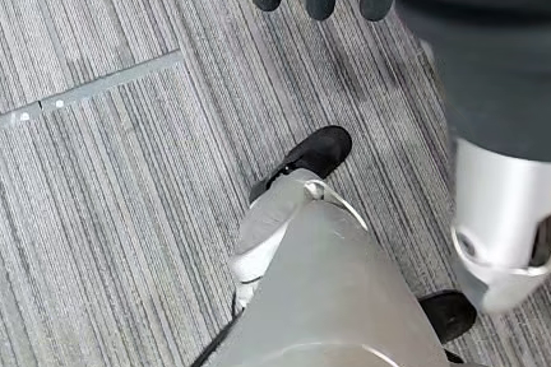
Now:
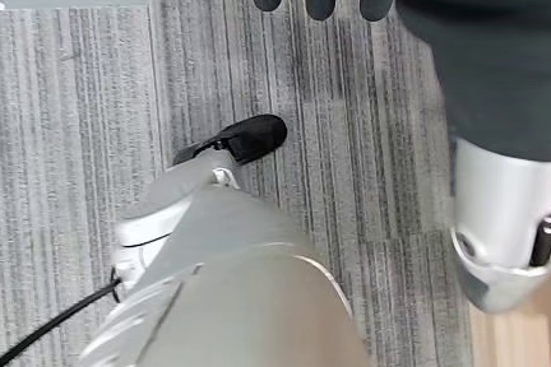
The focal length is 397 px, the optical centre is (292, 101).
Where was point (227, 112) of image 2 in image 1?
[286, 137]
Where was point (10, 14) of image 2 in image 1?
[70, 107]
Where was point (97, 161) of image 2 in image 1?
[181, 218]
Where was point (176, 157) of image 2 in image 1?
[251, 194]
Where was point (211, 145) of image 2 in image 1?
[280, 173]
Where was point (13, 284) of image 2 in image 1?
[139, 357]
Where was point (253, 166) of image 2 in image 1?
[329, 181]
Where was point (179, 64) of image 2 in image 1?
[227, 105]
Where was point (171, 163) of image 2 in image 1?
[249, 201]
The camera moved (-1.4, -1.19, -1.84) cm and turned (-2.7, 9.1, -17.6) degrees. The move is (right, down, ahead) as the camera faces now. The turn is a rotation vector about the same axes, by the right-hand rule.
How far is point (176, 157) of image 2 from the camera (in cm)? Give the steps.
Match in image 1: (251, 194)
Lens distortion: small
With the camera's turn undone = (251, 194) rotated by (2.7, -9.1, 17.6) degrees = (163, 151)
Disparity in x = 163 − 176 = -13 px
Pixels from centre = 163 − 292 = -129 px
Depth = (focal length × move right − pixels from centre × move ahead) / disparity = (397 × (-1.4) − (-129) × (-1.84)) / (-13) = (-555.8 − 237.36) / (-13) = -793.16 / (-13) = 61.0 cm
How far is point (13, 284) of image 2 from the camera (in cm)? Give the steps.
Match in image 1: (139, 357)
Lens distortion: small
With the camera's turn undone = (139, 357) rotated by (2.7, -9.1, 17.6) degrees = (-7, 283)
Disparity in x = -7 − 13 = -20 px
Pixels from centre = -7 − 292 = -299 px
Depth = (focal length × move right − pixels from centre × move ahead) / disparity = (397 × (-1.4) − (-299) × (-1.84)) / (-20) = (-555.8 − 550.16) / (-20) = -1105.96 / (-20) = 55.3 cm
